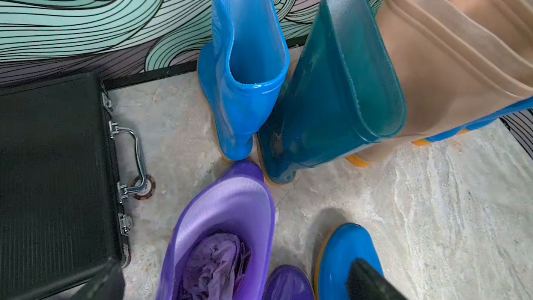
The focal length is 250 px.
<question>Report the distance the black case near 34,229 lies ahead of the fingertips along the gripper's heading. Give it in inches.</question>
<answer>Around 6.7 in to go.</answer>
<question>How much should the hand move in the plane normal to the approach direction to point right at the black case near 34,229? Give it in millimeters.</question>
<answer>You'd move 261 mm left and 173 mm down.</answer>
